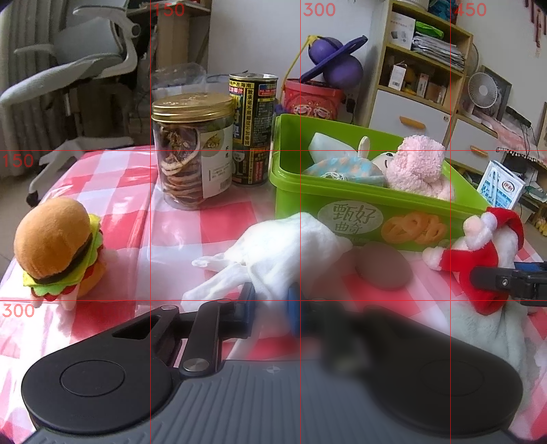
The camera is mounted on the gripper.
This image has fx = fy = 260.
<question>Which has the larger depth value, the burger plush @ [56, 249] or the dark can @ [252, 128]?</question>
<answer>The dark can.</answer>
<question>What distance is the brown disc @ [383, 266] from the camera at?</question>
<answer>0.210 metres.</answer>
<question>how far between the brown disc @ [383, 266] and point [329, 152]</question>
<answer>0.181 metres.</answer>
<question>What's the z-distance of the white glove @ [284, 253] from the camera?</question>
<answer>0.158 metres.</answer>
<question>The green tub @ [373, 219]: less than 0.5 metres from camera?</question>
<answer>Yes.</answer>
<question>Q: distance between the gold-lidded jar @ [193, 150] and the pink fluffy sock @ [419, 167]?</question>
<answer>0.211 metres.</answer>
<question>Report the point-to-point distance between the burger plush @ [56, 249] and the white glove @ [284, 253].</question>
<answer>0.148 metres.</answer>
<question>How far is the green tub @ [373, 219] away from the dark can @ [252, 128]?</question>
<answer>0.154 metres.</answer>
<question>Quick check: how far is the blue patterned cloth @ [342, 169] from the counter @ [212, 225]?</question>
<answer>0.136 metres.</answer>
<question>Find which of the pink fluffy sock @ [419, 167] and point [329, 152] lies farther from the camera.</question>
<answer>Point [329, 152].</answer>
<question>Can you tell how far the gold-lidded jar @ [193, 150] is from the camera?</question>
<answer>0.219 metres.</answer>
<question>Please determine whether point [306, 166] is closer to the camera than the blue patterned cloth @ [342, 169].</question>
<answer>No.</answer>
